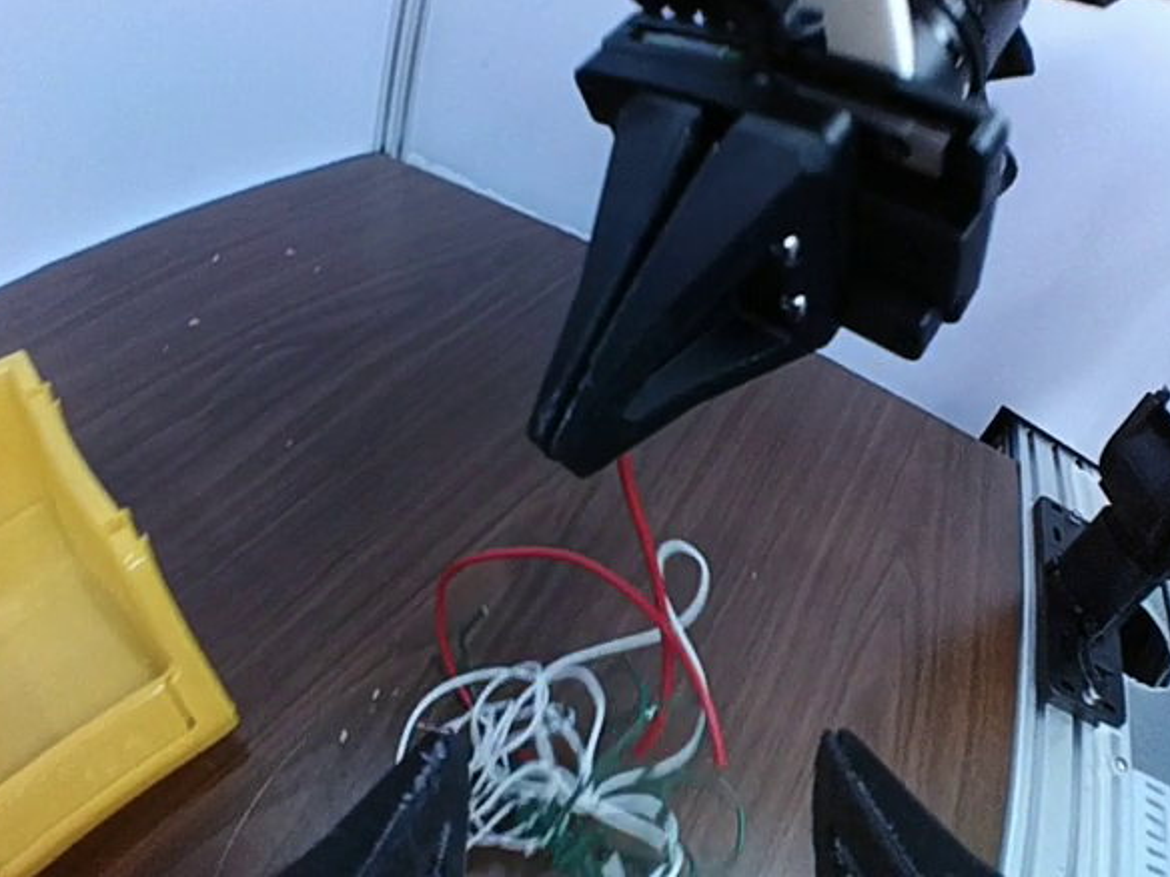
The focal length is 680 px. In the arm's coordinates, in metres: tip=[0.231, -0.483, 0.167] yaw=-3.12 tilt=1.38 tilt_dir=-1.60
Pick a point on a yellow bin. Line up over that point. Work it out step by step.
Yellow bin: pixel (99, 691)
Where the gripper would land: below the picture
Gap right in the picture ~ -0.177 m
Gap up in the picture ~ 0.045 m
Picture right, in the arm's axes = (cos(yaw), sin(yaw)) = (cos(-3.12), sin(-3.12)) = (-1.000, -0.022)
Picture up, in the arm's axes = (-sin(yaw), cos(yaw)) = (0.022, -1.000)
Move = gap right * picture right + gap up * picture up = -0.177 * (-1.000, -0.022) + 0.045 * (0.022, -1.000) = (0.178, -0.041) m
Target = tip + move = (0.231, -0.483) + (0.178, -0.041) = (0.409, -0.524) m
Distance to move = sqrt(0.178**2 + (-0.041)**2) = 0.183 m
Lined up to begin with (within 0.02 m)? 0.183 >= 0.02, so no
